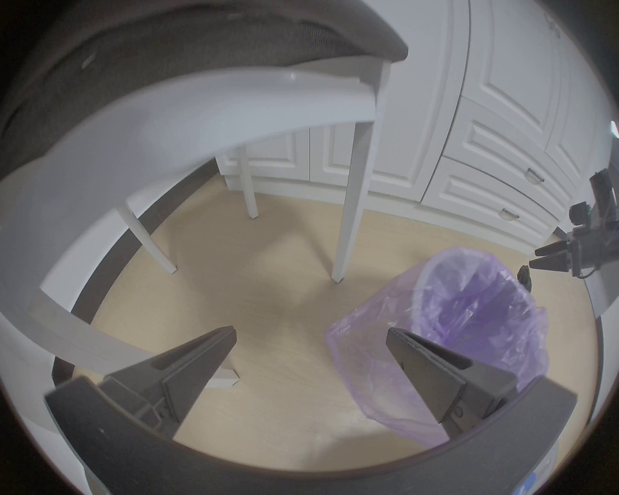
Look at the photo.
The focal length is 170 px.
camera range to the spot at pixel 444,136 ... 0.328 m
the spot at pixel 209,121 observed depth ... 0.053 m
distance from camera to the spot at pixel 267,340 ... 0.322 m
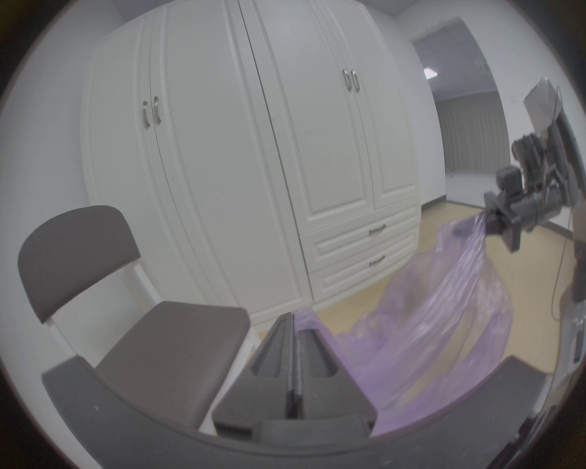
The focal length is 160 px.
camera range to the spot at pixel 176,306 ... 0.360 m
the spot at pixel 173,225 observed depth ... 0.483 m
distance from camera to the spot at pixel 321,229 ... 0.645 m
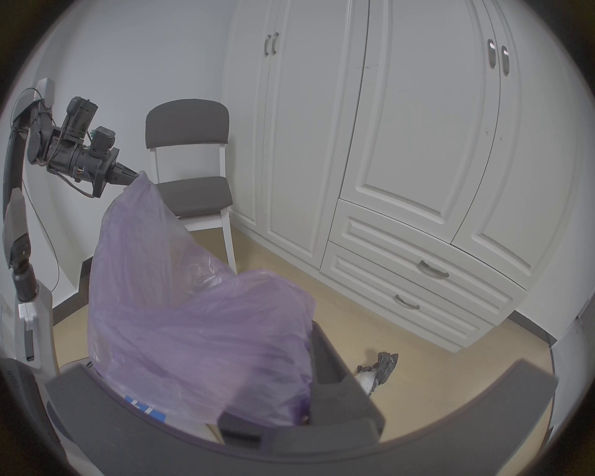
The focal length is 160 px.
camera range to the spot at pixel 205,166 ... 1.000 m
the spot at pixel 230,153 observed depth ... 0.823 m
distance from camera to the spot at pixel 360,268 ... 0.617 m
